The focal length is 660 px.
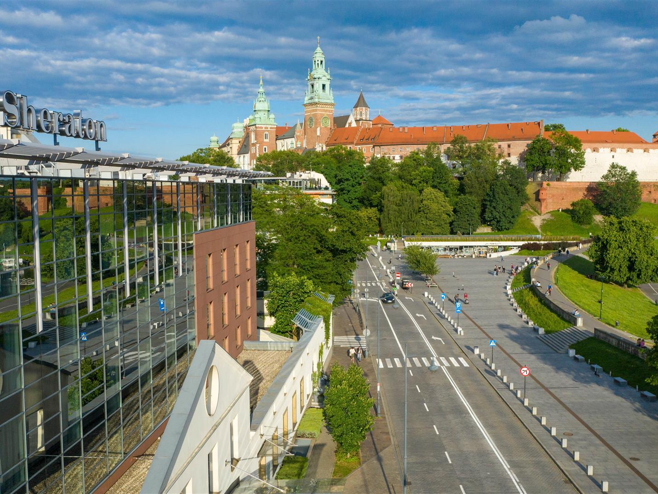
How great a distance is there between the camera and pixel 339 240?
66252 mm

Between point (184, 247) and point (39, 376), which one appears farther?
point (184, 247)

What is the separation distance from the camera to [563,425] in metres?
37.4

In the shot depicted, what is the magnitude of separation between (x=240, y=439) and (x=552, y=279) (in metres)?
63.9

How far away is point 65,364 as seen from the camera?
60.5 ft

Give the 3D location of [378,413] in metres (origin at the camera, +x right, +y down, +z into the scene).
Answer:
(3.01, 10.07, 40.08)

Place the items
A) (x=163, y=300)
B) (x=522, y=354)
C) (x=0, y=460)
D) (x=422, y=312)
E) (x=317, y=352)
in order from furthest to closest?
(x=422, y=312) → (x=522, y=354) → (x=317, y=352) → (x=163, y=300) → (x=0, y=460)

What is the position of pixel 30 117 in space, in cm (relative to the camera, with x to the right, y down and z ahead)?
(-840, -362, 1831)

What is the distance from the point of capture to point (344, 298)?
73526mm

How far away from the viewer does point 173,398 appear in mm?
27294

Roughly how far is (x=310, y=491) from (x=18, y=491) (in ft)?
31.3

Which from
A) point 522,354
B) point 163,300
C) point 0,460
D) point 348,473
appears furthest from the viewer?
point 522,354

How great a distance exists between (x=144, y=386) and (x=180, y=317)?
4906mm

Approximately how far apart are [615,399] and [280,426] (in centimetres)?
2317

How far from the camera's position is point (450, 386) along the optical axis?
1799 inches

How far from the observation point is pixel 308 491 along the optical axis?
2214 centimetres

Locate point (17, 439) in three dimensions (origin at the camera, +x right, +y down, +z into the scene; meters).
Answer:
(-7.78, 4.79, 16.25)

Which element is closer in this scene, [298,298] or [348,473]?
[348,473]

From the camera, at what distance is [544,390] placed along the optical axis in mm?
44154

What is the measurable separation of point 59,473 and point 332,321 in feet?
143

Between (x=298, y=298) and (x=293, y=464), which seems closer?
(x=293, y=464)

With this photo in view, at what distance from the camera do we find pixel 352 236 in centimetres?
6729

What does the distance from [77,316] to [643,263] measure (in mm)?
73656
